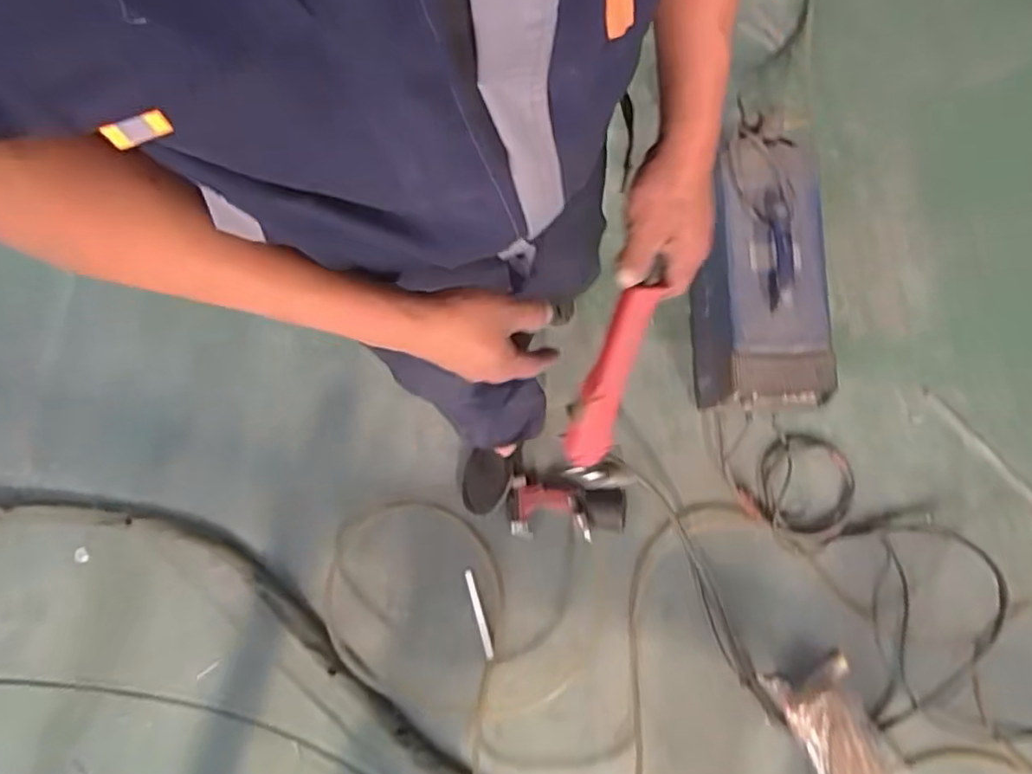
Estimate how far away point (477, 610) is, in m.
1.36
